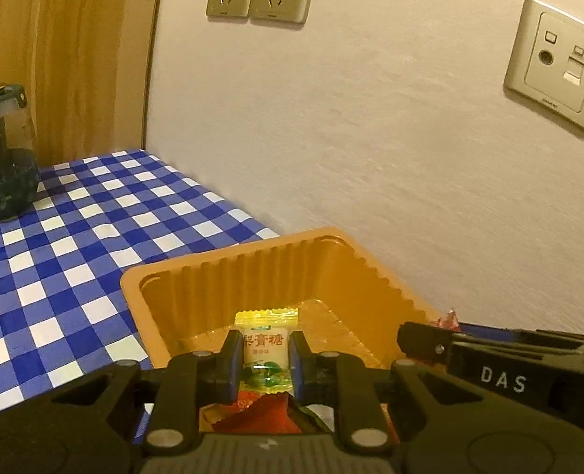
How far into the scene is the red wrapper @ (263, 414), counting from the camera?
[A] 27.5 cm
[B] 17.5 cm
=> [B]
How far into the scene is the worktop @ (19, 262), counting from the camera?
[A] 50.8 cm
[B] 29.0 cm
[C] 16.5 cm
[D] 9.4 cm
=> [B]
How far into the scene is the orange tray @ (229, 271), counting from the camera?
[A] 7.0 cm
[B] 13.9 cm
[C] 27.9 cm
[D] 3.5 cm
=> [C]
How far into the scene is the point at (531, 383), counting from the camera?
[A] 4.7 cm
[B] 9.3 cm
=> [B]
